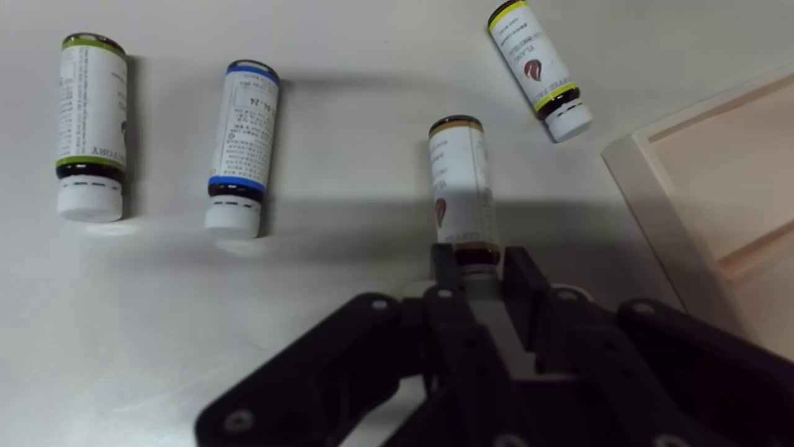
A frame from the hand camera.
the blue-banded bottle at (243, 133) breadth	0.023 metres
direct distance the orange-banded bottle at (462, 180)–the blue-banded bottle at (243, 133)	0.094 metres
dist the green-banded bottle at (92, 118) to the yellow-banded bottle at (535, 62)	0.205 metres
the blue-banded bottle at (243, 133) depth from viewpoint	0.191 metres
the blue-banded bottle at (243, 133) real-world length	0.079 metres
